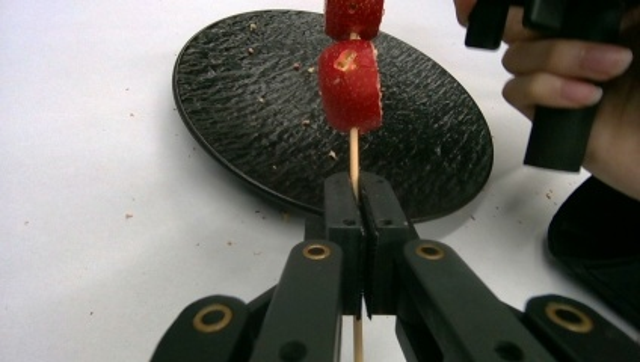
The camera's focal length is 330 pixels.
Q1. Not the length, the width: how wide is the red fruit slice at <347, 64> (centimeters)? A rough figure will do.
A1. 2

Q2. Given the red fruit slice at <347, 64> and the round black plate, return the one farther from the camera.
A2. round black plate

